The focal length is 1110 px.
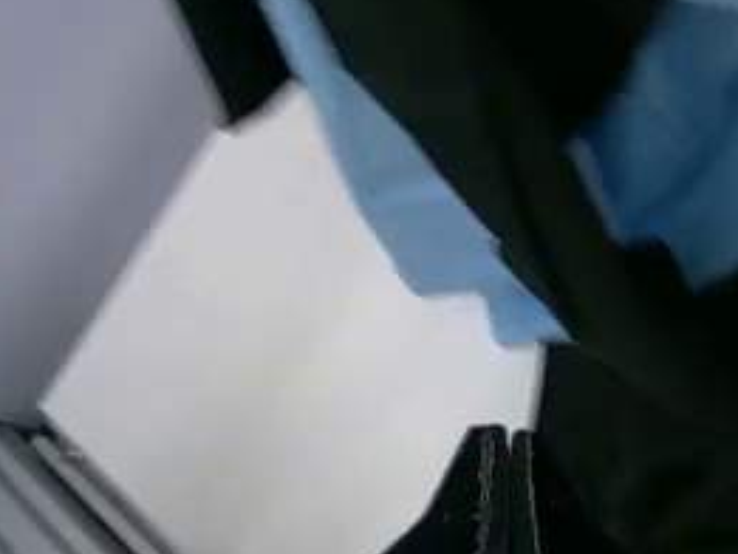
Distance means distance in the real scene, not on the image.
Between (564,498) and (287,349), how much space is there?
1.775ft

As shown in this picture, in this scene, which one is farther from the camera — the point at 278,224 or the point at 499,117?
the point at 278,224

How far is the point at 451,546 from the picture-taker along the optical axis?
99 millimetres

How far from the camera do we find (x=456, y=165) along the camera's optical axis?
0.32 metres

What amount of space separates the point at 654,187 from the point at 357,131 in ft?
0.45

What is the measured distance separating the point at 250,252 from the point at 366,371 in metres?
0.12

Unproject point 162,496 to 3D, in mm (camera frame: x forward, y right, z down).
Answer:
(666, -119, 128)

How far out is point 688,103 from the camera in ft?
1.44

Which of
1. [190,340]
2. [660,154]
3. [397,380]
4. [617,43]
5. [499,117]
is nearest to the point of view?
[499,117]

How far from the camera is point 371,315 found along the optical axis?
0.62 metres

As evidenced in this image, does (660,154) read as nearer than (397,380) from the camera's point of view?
Yes

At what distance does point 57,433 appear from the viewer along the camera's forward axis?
737 mm

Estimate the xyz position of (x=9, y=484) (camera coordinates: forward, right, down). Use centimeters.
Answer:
(74.3, -22.8, 13.4)

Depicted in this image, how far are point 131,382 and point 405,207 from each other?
0.30 metres

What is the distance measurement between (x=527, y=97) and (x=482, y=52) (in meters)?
0.02

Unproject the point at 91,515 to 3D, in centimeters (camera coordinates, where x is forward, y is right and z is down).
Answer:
(69.5, -16.5, 14.5)

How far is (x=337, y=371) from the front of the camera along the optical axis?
62.3cm

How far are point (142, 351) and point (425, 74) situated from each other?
0.46m

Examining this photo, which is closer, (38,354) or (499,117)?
(499,117)

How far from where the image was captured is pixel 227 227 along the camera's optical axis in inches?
27.92

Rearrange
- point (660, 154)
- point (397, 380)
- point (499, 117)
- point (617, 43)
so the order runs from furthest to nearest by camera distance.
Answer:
point (397, 380), point (660, 154), point (617, 43), point (499, 117)

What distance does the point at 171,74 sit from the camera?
77.9 centimetres

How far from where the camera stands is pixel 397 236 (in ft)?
1.62
